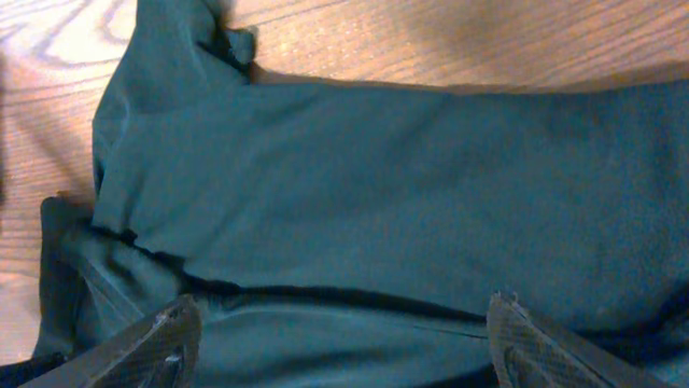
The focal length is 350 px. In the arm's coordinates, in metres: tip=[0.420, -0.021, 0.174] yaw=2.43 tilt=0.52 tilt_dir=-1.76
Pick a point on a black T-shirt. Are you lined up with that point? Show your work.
Black T-shirt: at (346, 208)
Where the gripper would land: (407, 242)
Offset right in the image ≈ -0.049 m
Offset up in the image ≈ 0.025 m
Image right, in the arm's axes = (cos(yaw), sin(yaw)) = (cos(2.43), sin(2.43)) = (-0.757, 0.653)
Image up, in the arm's axes = (-sin(yaw), cos(yaw)) = (-0.653, -0.757)
Move = offset right × image right + offset up × image up = -0.049 × (-0.757, 0.653) + 0.025 × (-0.653, -0.757) = (0.021, -0.051) m
Goal = tip + move = (0.420, -0.021) + (0.021, -0.051) = (0.441, -0.072) m
Length of the move = √(0.021² + (-0.051)²) = 0.055 m
Lined up (within 0.02 m)? 0.055 ≥ 0.02, so no
